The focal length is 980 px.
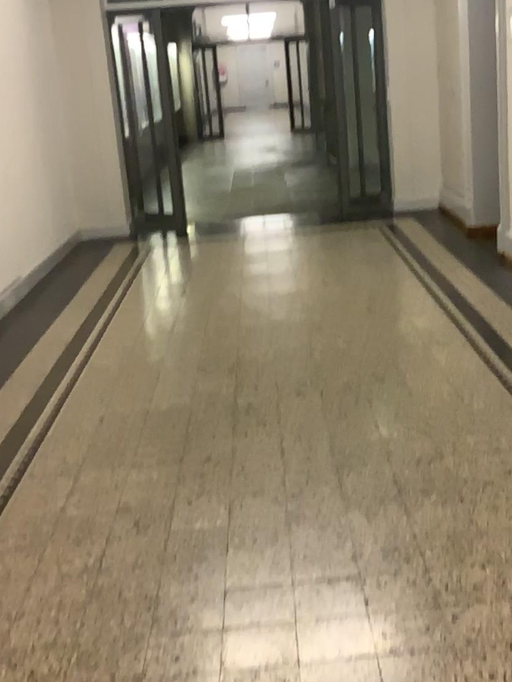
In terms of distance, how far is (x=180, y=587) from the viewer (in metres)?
2.92

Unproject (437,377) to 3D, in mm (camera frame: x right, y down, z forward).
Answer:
(830, 167, 4476)

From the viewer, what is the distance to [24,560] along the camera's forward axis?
3.17 m

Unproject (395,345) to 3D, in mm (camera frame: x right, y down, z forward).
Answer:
(713, 22, 4977)

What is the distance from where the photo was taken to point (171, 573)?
118 inches

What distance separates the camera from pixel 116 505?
3.50 metres

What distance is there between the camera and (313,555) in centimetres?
302

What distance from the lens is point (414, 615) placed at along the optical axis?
2.66 meters

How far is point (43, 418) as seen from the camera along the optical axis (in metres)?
4.44

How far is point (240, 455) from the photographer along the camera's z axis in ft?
12.6

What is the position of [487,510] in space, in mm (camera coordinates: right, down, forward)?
(752, 549, 3194)

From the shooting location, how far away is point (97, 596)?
9.57 feet
